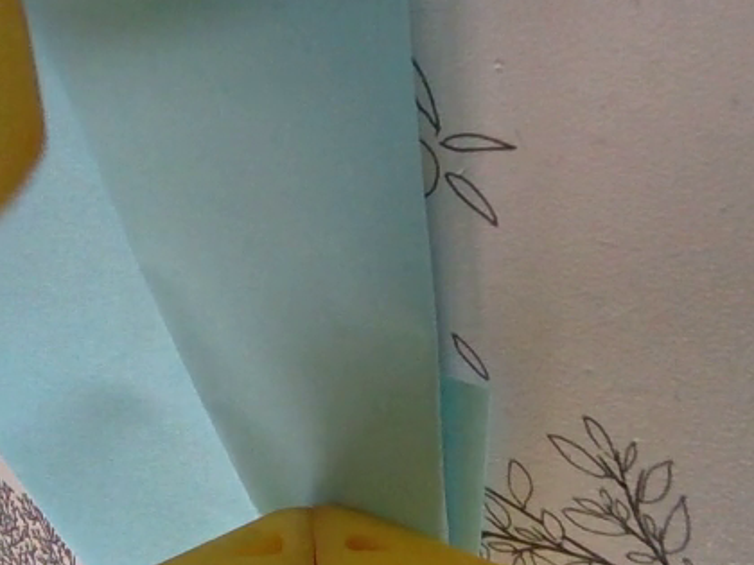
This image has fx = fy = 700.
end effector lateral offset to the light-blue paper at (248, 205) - 0.008 meters to the left.
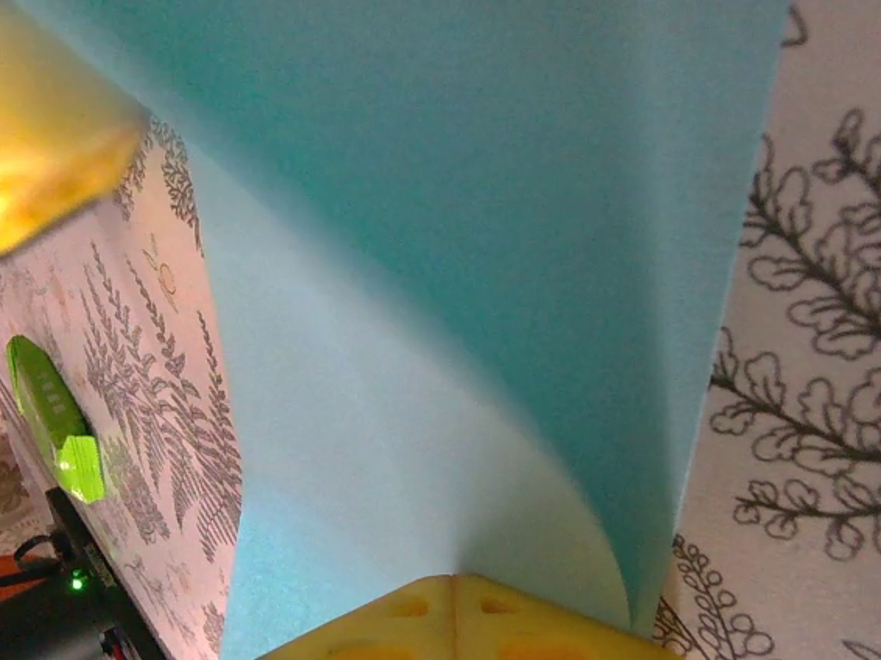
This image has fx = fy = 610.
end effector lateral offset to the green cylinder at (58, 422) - 0.181 meters to the left.
